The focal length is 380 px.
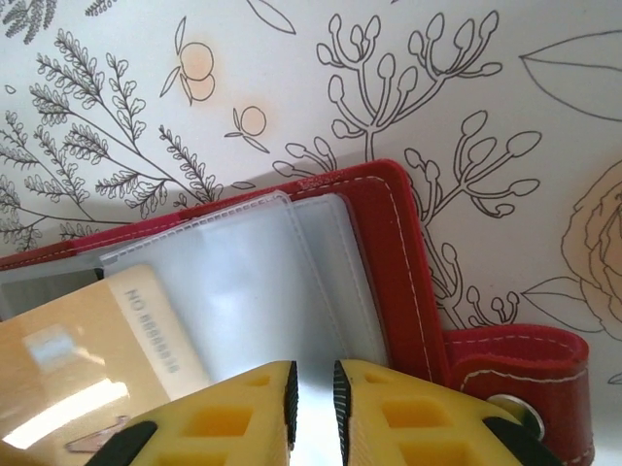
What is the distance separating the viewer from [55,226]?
0.124 meters

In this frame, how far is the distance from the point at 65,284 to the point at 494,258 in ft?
0.380

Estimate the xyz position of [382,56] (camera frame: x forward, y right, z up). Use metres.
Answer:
(0.077, 0.014, 0.036)

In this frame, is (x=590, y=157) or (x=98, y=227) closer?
(x=590, y=157)

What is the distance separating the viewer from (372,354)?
8.8cm

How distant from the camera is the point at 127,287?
0.098 meters

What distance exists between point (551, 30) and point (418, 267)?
0.049 m

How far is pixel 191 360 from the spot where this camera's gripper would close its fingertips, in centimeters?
3.7

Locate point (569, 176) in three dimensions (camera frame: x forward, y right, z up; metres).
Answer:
(0.071, 0.048, 0.011)

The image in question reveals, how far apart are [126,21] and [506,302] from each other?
11.3cm

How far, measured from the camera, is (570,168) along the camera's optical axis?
7.0 centimetres

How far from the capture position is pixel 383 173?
0.079 meters

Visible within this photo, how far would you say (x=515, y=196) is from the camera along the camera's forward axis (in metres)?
0.075

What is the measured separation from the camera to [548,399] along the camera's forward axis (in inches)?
2.85

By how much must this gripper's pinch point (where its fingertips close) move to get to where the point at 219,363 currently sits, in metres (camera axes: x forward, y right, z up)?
(0.010, -0.027, 0.000)

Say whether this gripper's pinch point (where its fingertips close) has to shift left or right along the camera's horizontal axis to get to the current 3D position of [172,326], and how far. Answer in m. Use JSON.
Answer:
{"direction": "left", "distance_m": 0.039}

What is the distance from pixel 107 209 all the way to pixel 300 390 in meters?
0.078

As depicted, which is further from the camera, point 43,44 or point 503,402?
point 43,44

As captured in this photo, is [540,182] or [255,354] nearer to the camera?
[540,182]

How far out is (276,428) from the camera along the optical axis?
0.198 feet

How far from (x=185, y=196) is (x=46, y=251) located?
49mm

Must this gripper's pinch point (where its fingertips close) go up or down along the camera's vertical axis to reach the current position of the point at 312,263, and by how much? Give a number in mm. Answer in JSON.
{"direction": "up", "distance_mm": 29}

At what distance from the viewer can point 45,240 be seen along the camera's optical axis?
0.127 metres

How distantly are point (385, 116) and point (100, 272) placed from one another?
0.088 m

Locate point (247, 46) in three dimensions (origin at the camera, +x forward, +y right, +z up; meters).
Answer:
(0.086, -0.015, 0.042)
